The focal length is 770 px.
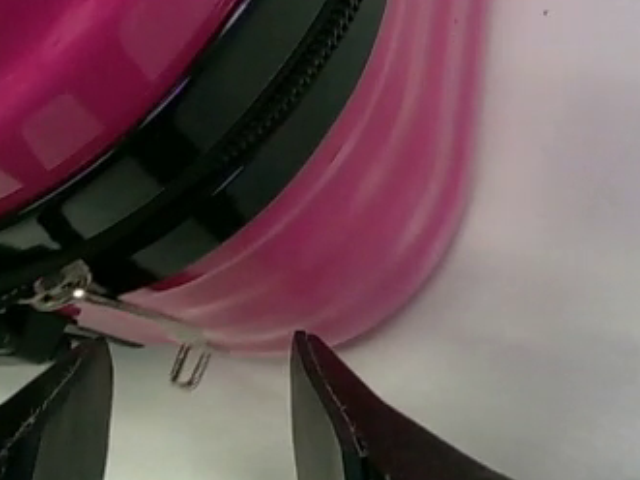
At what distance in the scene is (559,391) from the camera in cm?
19.6

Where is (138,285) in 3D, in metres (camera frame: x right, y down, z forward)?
(-0.038, 0.009, 0.153)

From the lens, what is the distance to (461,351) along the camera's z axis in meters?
0.209

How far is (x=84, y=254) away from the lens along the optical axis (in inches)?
5.49

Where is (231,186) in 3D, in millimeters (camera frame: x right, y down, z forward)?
(-16, -9, 132)

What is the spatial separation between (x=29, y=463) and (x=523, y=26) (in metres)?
0.203

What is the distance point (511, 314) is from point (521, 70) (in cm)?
7.5

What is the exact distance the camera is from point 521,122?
0.743 feet

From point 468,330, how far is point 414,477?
134mm

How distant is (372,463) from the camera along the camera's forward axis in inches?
3.33

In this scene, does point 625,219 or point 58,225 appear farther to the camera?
point 625,219

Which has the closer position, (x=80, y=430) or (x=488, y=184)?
(x=80, y=430)

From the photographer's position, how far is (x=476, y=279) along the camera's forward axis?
214 mm

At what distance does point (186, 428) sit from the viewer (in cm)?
23.5

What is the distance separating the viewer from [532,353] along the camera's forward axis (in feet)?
0.661

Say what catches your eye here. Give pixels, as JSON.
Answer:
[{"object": "black zipper band", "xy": [281, 115]}]

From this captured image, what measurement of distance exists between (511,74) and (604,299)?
2.92 inches
